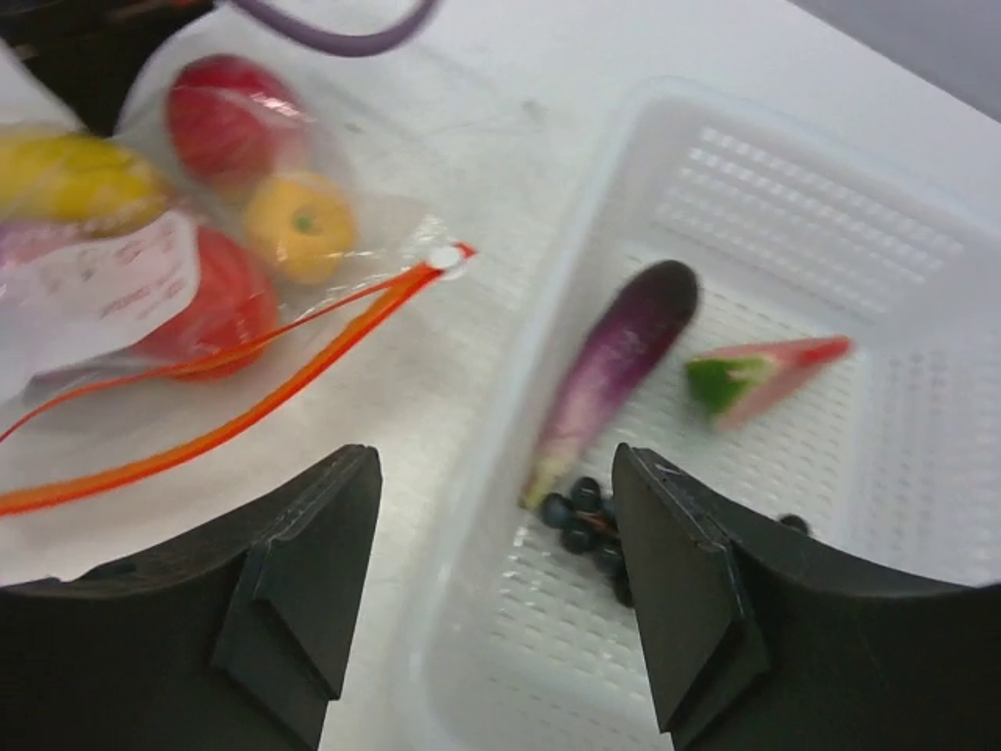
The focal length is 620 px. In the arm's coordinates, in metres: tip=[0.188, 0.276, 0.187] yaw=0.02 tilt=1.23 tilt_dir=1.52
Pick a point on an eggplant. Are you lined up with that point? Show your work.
Eggplant: at (654, 305)
Spot straight below the gripper: (427, 531)
Gap right in the picture ≈ 0.117 m
Gap up in the picture ≈ 0.120 m
Picture right, in the arm's axes = (cos(yaw), sin(yaw)) = (cos(0.02), sin(0.02)) = (1.000, 0.020)
Picture up, in the arm's axes = (-sin(yaw), cos(yaw)) = (-0.020, 1.000)
Move = gap right × picture right + gap up × picture up = 0.117 × (1.000, 0.020) + 0.120 × (-0.020, 1.000) = (0.115, 0.122) m
Goal = tip + move = (0.188, 0.276) + (0.115, 0.122) = (0.303, 0.398) m
Distance to move = √(0.115² + 0.122²) = 0.168 m
Lined up (within 0.02 m)? 0.168 ≥ 0.02, so no
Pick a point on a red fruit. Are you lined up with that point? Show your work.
Red fruit: at (238, 125)
Spot straight below the gripper: (427, 531)
Gap right in the picture ≈ -0.111 m
Gap up in the picture ≈ 0.198 m
Picture right, in the arm's axes = (cos(yaw), sin(yaw)) = (cos(0.02), sin(0.02)) = (1.000, 0.020)
Picture up, in the arm's axes = (-sin(yaw), cos(yaw)) = (-0.020, 1.000)
Move = gap right × picture right + gap up × picture up = -0.111 × (1.000, 0.020) + 0.198 × (-0.020, 1.000) = (-0.115, 0.196) m
Goal = tip + move = (0.188, 0.276) + (-0.115, 0.196) = (0.073, 0.472) m
Distance to move = √((-0.115)² + 0.196²) = 0.227 m
Lined up (within 0.02 m)? 0.227 ≥ 0.02, so no
